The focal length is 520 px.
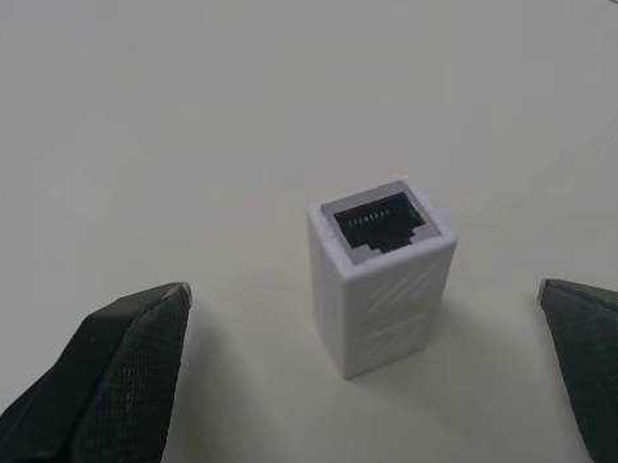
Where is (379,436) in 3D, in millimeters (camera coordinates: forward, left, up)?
(94, -13, -38)

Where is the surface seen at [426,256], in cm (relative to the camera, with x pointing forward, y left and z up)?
(8.1, -1.9, -0.4)

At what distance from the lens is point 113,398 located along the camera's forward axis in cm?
6.4

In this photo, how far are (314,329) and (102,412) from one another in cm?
5.3

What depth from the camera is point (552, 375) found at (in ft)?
0.320

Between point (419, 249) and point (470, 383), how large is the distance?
0.035m

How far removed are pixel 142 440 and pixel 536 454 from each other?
0.068 meters

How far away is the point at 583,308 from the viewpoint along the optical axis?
82 mm

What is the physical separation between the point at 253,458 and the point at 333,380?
2.1cm

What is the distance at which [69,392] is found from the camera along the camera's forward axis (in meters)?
0.061

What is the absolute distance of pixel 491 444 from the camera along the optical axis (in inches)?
3.59

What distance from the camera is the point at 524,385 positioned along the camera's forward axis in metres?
0.096

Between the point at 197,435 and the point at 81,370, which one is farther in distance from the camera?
the point at 197,435

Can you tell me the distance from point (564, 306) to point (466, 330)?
22 mm

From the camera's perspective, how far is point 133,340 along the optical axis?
2.85 inches

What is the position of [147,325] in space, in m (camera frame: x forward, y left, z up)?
(0.077, 0.024, -0.014)

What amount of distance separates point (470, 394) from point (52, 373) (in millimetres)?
72

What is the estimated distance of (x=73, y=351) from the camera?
6.7 cm

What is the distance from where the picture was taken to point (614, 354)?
7.2cm

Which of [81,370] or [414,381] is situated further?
[414,381]

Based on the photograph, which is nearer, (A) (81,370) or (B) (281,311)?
(A) (81,370)
